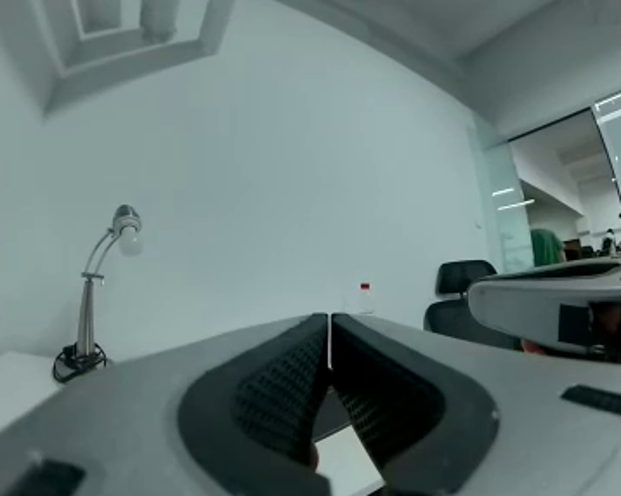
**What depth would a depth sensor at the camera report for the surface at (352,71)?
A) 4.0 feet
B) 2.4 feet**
A

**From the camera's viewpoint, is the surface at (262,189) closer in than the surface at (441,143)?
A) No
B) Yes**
B

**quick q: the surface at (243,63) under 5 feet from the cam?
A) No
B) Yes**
B

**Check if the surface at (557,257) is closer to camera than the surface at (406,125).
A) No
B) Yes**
A

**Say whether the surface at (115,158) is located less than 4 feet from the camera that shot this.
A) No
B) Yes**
B

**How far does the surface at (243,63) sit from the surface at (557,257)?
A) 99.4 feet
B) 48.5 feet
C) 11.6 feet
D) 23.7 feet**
C

